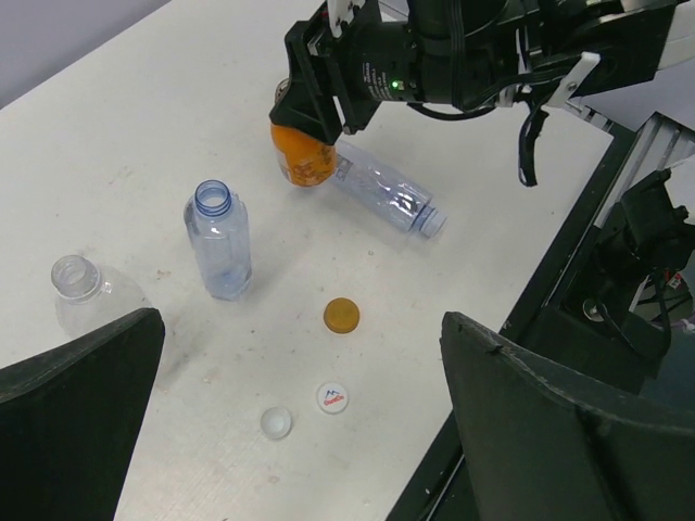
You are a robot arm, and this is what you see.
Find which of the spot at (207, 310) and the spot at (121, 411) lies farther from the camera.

spot at (207, 310)

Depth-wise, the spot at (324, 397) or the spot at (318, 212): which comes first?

spot at (324, 397)

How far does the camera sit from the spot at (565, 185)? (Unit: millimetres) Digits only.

679

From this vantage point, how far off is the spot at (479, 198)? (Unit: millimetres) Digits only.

647

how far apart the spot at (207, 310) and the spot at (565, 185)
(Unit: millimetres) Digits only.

515

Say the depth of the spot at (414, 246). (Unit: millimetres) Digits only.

597

